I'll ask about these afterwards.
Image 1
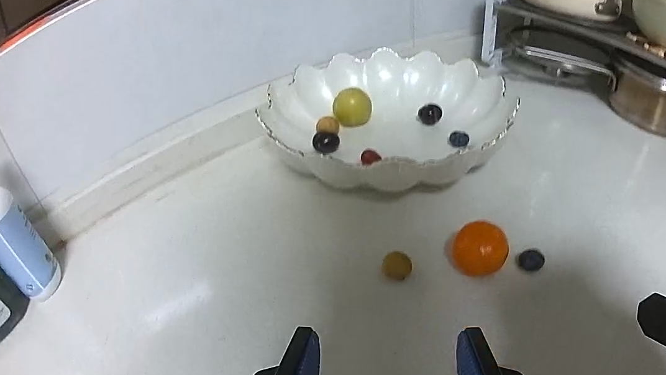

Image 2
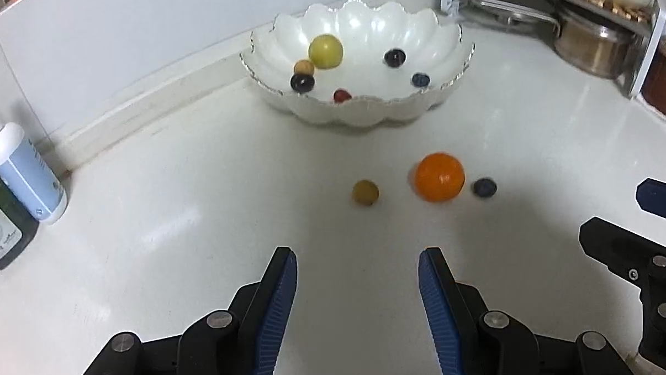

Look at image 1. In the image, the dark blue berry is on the right.
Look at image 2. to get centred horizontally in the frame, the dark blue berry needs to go left.
